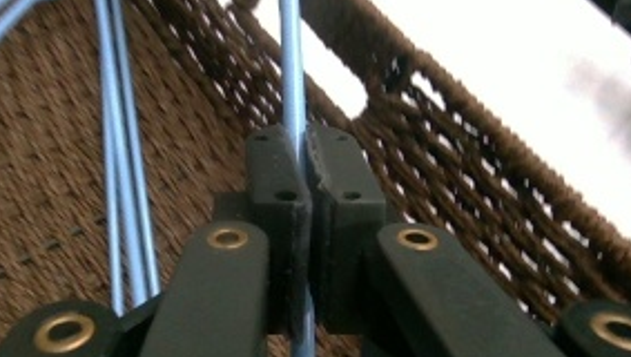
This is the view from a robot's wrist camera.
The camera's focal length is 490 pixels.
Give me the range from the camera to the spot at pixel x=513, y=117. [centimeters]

42.7 centimeters

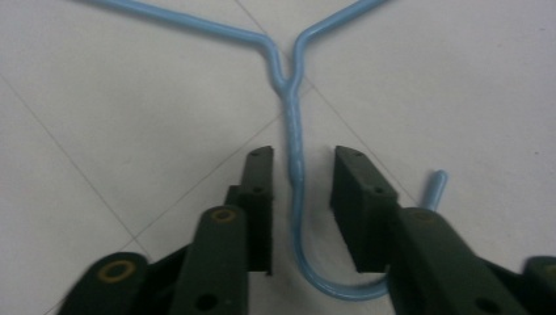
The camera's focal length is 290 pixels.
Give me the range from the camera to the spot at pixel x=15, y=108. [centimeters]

11.4 centimeters

